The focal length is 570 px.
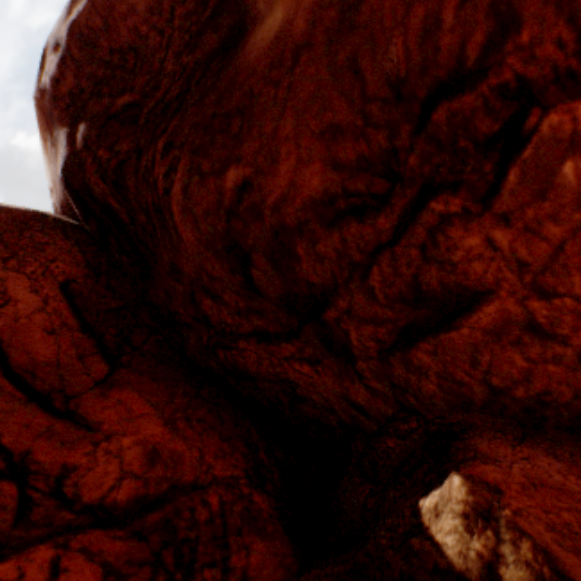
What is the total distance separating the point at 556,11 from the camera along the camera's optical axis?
5.87 m

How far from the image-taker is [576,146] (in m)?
5.82

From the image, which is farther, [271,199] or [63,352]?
[63,352]

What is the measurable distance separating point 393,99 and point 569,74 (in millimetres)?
1996

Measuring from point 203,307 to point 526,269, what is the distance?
6060 mm

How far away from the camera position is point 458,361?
7815 millimetres

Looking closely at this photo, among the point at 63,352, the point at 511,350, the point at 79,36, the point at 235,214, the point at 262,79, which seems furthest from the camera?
the point at 79,36

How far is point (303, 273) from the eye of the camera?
865 centimetres

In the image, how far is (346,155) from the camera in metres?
7.72

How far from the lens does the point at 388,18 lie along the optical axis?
275 inches

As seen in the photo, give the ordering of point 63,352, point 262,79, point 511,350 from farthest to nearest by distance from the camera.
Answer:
point 63,352 → point 262,79 → point 511,350

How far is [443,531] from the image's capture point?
20.3 feet

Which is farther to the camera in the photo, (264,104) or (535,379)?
(264,104)

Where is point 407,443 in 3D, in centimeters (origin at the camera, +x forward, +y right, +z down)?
(822, 174, 224)

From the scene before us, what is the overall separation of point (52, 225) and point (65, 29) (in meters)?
4.05

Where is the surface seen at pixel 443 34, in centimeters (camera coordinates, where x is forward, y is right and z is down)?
(649, 177, -290)

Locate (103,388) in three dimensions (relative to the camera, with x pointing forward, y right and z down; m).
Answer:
(9.95, -3.14, 1.67)

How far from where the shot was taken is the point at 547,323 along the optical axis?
6.83 metres

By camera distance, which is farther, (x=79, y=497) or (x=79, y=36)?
(x=79, y=36)

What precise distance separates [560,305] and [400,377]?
2.71 metres

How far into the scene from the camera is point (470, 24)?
632cm

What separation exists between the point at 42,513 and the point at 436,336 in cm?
565

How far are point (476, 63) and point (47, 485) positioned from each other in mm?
7599
